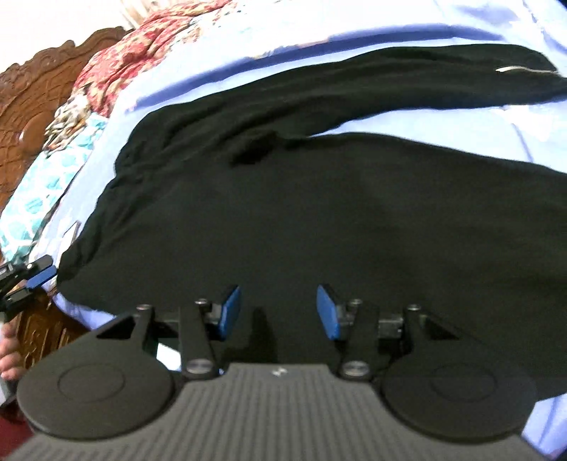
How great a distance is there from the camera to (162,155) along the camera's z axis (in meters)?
0.478

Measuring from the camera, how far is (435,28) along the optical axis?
0.382m

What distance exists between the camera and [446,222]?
0.730 feet

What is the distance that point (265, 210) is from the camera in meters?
0.325

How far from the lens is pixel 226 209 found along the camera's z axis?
1.153 feet

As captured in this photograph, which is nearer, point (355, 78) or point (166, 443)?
point (166, 443)

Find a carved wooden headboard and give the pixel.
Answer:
(32, 106)

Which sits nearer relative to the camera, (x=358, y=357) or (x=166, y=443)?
(x=166, y=443)

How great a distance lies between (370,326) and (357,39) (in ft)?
2.071

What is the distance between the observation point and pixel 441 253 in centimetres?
21.2

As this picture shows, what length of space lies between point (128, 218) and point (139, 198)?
4.2 cm

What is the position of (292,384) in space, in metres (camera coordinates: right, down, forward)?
(0.003, 0.034, 0.052)

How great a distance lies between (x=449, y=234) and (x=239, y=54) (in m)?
0.701

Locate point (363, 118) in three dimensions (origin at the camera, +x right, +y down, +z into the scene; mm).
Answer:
(116, -156, 334)

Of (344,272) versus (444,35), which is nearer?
(344,272)

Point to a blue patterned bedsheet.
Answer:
(460,117)

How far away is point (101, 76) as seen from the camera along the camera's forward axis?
1.007 m

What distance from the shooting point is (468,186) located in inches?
8.87

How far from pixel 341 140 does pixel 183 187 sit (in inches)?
10.14
